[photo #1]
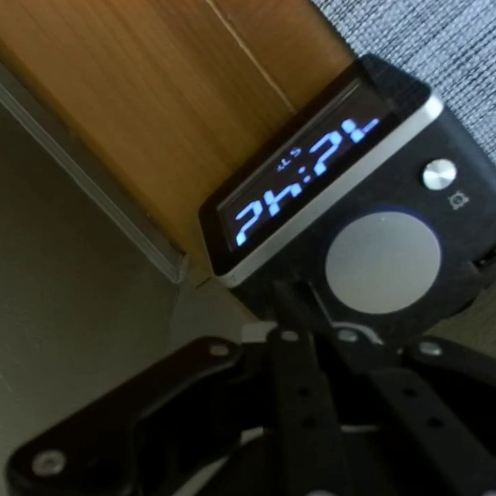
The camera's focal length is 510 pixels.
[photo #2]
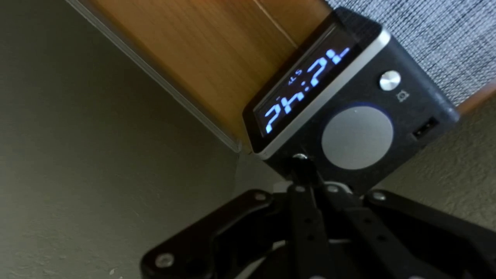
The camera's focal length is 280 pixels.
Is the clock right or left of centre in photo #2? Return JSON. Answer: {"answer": "right"}
